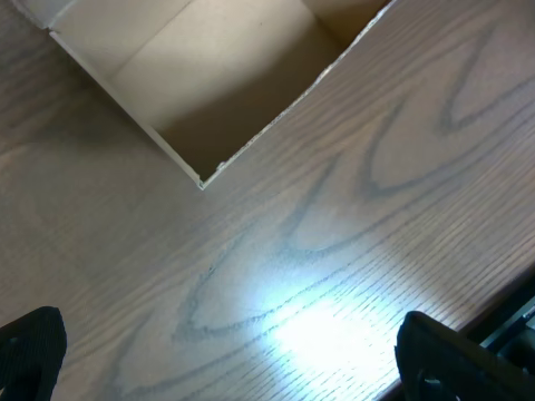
- Could you work out how far sideways the hand needs to shift to line up with the box at (205, 65)? A rough figure will do. Reply in plain English.
- 2 centimeters left, more or less.
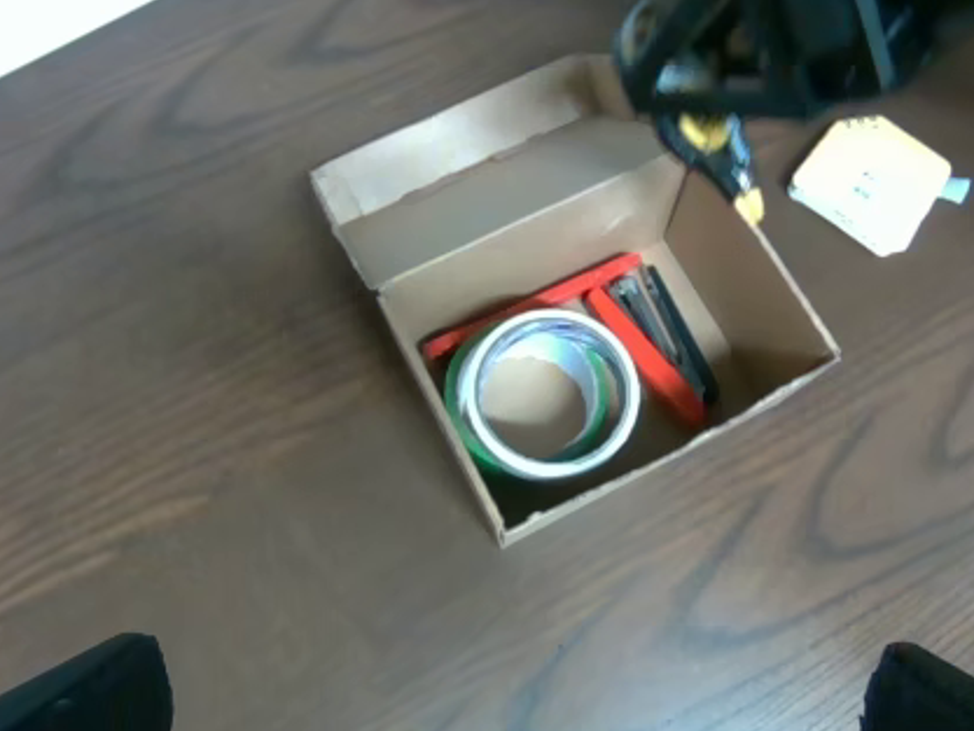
- Could you work out how far sideways the hand needs to shift to line up with the box at (531, 185)? A rough figure will do. Reply in plain English.
- 1 centimeter right, more or less.
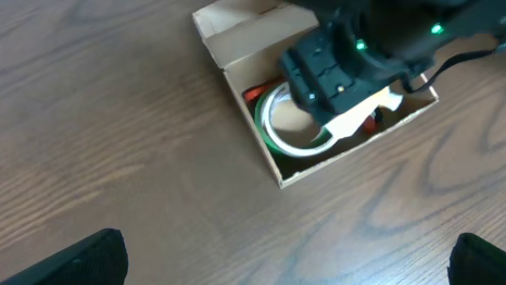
- Could you work out how far sideways the hand needs to shift to line up with the box at (251, 25)? A rough figure will do. Reply in plain English.
- 4 centimeters left, more or less.
